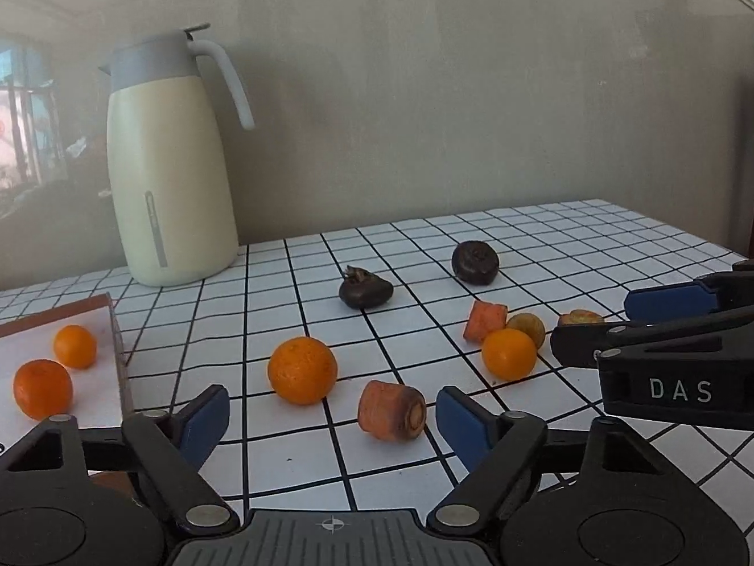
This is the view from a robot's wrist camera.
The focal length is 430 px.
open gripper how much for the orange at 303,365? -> I'd estimate 3.8 centimeters.
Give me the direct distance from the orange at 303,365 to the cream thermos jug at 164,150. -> approx 28.3 centimeters
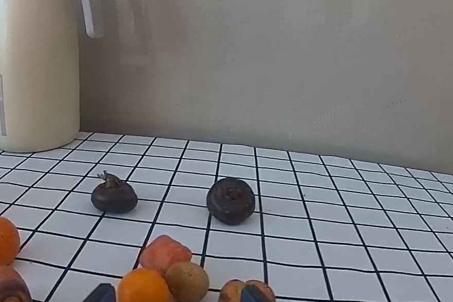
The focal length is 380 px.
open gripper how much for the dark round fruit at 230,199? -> I'd estimate 4.2 centimeters.
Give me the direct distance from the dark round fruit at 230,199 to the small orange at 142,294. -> approx 14.6 centimeters
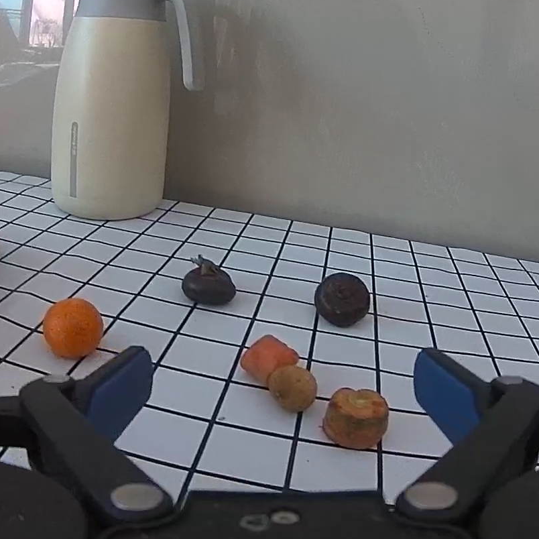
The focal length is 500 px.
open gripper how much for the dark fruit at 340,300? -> I'd estimate 4.2 centimeters.
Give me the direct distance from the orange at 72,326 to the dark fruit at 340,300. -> approx 19.8 centimeters
